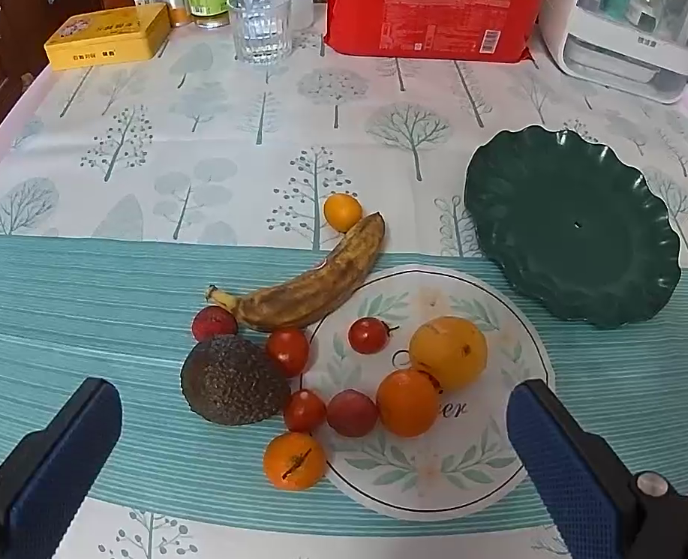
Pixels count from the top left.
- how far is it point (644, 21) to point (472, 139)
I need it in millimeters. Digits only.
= 342
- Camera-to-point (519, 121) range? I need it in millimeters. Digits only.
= 506
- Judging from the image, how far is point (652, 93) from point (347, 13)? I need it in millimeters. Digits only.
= 486
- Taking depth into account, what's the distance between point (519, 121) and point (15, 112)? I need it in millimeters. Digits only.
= 681
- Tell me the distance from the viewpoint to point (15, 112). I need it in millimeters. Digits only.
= 502
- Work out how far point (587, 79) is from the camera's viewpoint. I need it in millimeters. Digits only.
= 571
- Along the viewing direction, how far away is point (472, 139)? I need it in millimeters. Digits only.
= 481
